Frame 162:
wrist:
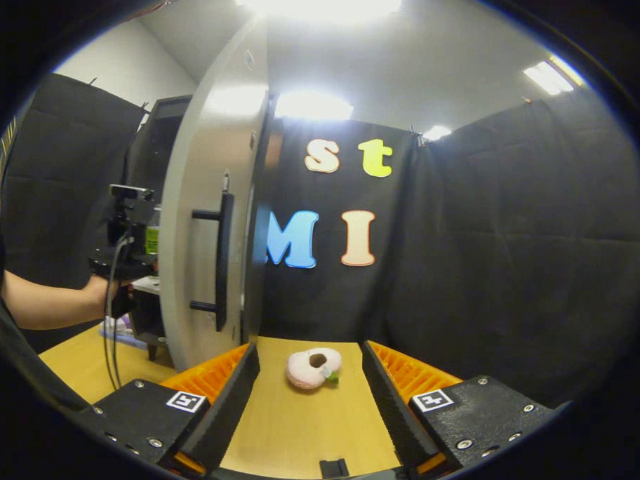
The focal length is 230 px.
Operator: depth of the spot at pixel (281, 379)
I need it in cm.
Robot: Approximately 45.0 cm.
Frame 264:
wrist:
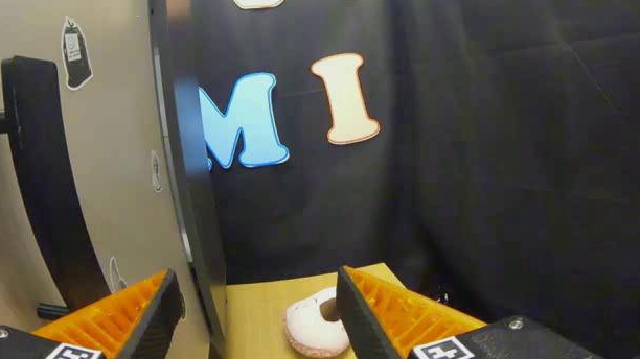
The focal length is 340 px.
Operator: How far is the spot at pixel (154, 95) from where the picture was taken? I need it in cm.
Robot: Approximately 36.7 cm.
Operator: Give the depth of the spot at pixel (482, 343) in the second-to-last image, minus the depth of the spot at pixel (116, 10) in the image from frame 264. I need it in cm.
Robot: 28.9 cm.
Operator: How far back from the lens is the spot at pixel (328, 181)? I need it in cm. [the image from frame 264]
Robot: Approximately 102.4 cm.
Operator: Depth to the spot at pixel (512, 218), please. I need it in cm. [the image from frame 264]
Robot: Approximately 77.5 cm.
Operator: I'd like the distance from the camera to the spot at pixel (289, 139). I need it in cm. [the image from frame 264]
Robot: Approximately 100.6 cm.
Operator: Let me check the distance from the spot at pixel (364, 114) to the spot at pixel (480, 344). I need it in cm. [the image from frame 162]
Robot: Approximately 146.6 cm.
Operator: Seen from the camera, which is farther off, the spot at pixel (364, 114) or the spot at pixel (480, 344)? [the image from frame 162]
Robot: The spot at pixel (364, 114).
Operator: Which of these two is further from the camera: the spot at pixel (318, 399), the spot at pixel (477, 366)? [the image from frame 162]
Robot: The spot at pixel (477, 366).
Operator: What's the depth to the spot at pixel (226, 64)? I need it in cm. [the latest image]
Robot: Approximately 96.7 cm.
